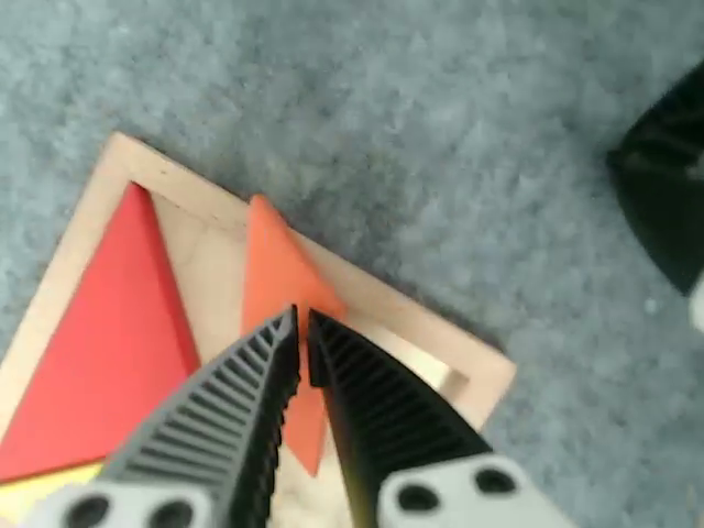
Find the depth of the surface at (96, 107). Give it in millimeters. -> 132 mm.
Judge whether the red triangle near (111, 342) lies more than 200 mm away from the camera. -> No.
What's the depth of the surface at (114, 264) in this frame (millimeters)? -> 129 mm.
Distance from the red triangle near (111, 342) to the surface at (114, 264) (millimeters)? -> 21 mm.
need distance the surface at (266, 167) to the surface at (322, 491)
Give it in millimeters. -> 91 mm.
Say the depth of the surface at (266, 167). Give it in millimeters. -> 133 mm.
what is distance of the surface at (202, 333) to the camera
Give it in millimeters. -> 137 mm.
